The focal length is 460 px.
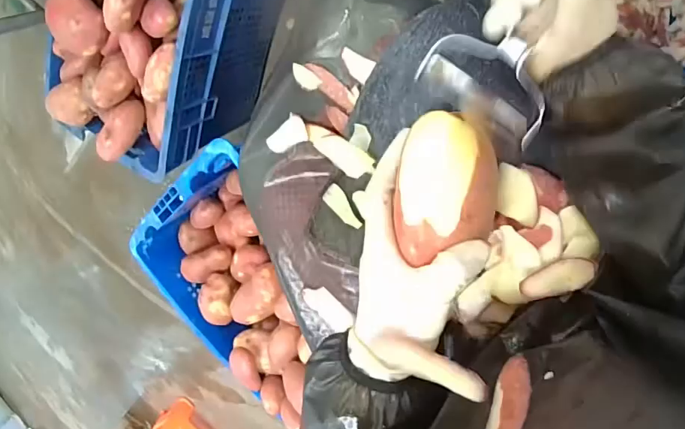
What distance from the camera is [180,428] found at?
1594 millimetres

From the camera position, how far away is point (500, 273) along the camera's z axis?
321mm

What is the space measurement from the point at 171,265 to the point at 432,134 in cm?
70.7

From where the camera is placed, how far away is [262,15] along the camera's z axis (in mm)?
758

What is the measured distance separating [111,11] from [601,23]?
0.614 m

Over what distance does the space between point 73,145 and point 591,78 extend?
4.598 feet

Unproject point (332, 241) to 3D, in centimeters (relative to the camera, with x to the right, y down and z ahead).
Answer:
(-1.0, 2.5, 43.3)

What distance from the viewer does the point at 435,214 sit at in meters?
0.275

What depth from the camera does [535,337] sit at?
0.293 m

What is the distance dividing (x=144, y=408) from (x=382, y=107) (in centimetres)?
208.4

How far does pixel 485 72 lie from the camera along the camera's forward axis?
0.315 m

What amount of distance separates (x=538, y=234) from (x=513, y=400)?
0.126 meters

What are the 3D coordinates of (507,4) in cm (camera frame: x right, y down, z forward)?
(10.3, -13.9, 26.6)

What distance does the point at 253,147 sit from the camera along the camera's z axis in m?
0.438

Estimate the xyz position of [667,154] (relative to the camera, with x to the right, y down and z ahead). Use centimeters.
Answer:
(19.8, -3.7, 23.0)

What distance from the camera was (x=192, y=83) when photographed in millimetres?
683

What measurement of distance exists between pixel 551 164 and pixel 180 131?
0.597 m

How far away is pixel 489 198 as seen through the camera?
294 millimetres
